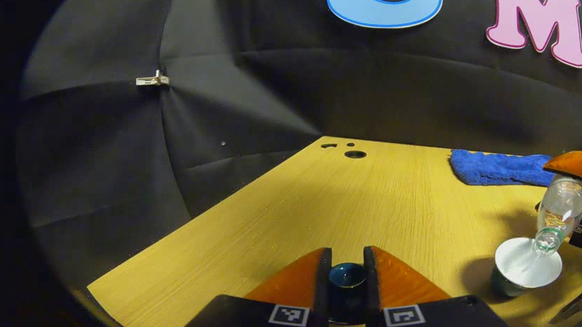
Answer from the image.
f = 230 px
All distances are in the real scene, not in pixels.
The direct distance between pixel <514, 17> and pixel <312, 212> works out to 68.5 cm.
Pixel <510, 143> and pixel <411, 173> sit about 35.4 cm from each other.
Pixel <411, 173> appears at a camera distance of 44.8 cm.
